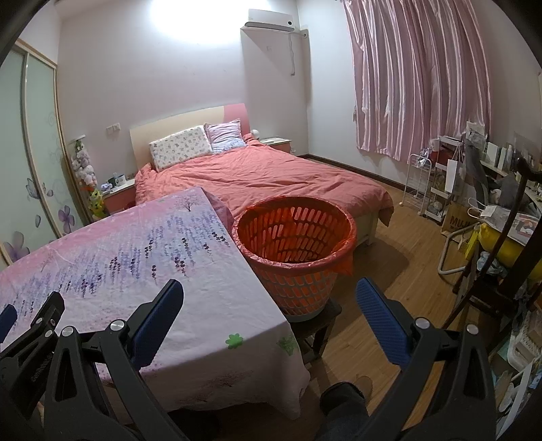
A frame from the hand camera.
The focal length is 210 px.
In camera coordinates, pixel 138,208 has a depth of 0.59 m.
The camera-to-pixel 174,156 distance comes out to 1.98 m.
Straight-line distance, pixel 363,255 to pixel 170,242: 1.23 m.
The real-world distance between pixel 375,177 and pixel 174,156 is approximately 2.44 m.
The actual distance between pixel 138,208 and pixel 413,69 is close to 2.52 m.
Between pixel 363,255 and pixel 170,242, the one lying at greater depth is pixel 363,255.
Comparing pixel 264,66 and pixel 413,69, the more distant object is pixel 264,66.
